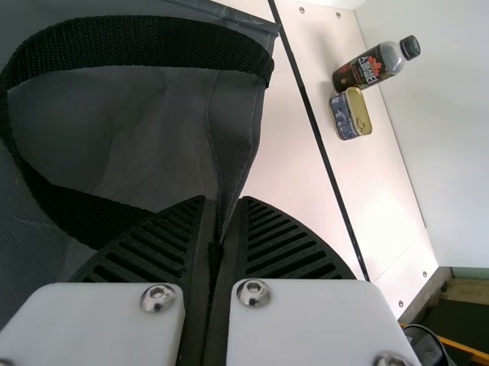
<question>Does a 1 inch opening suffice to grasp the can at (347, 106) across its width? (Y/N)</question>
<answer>N</answer>
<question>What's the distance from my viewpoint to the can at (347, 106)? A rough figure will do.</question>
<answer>23 inches</answer>
